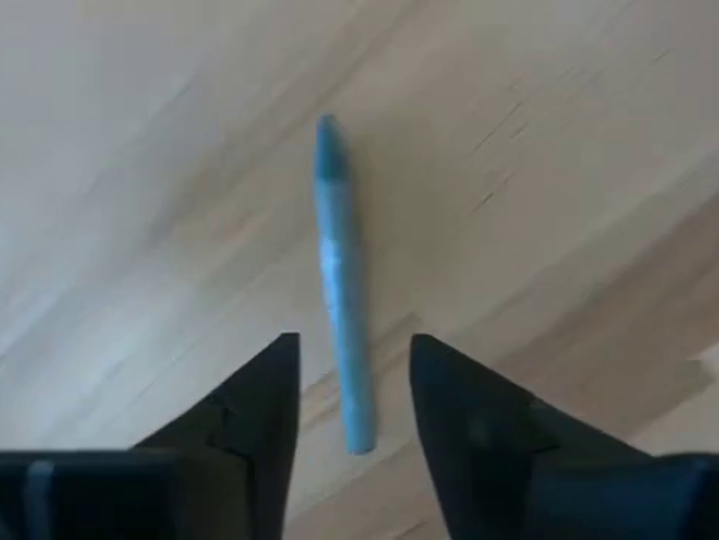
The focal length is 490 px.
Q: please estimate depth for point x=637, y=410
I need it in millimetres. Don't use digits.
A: One hundred thirty-nine millimetres.
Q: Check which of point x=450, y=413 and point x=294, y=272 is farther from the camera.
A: Point x=294, y=272.
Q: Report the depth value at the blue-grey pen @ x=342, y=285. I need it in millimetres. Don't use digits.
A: One hundred twenty-six millimetres.
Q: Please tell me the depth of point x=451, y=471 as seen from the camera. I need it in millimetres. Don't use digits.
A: Eighty-three millimetres.
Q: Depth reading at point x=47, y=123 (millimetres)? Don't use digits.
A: One hundred thirteen millimetres.
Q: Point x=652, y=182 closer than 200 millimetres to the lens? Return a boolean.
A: True
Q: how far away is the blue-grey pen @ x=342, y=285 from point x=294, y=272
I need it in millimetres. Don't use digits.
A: Thirteen millimetres.
